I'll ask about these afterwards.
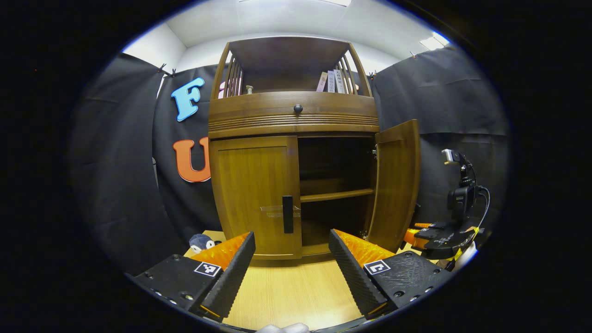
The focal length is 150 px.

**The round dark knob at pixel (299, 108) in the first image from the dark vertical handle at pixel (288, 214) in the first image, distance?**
about 338 mm

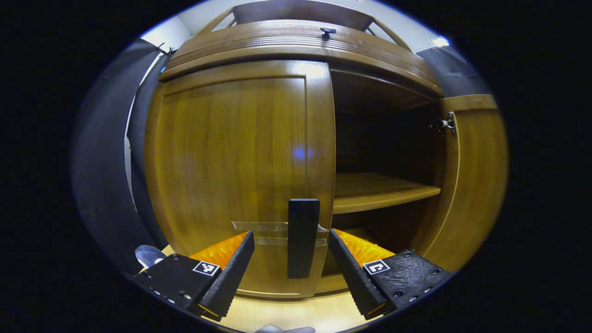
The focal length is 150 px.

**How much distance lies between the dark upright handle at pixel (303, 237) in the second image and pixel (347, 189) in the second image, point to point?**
about 137 mm

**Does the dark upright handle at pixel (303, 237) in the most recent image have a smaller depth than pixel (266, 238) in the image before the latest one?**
yep

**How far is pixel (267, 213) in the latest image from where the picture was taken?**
about 160 mm

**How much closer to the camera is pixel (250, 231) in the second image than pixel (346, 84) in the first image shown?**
436 mm

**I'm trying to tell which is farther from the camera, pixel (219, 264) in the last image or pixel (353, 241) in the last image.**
pixel (353, 241) in the last image

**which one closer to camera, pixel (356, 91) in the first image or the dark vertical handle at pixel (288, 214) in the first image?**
the dark vertical handle at pixel (288, 214) in the first image

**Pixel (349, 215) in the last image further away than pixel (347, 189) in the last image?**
yep

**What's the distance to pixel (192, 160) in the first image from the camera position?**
about 741 mm

